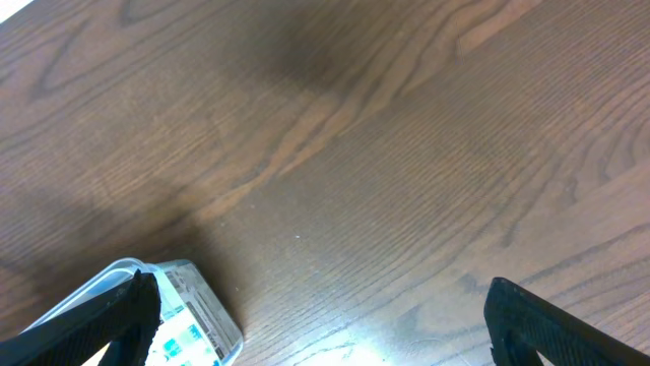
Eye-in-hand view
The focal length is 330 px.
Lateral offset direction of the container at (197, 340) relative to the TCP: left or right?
left
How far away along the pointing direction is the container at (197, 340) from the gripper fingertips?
0.12 m
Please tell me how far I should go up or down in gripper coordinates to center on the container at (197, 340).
down by 0.16 m
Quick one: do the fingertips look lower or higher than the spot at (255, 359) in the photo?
higher
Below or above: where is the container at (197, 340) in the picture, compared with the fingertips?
below
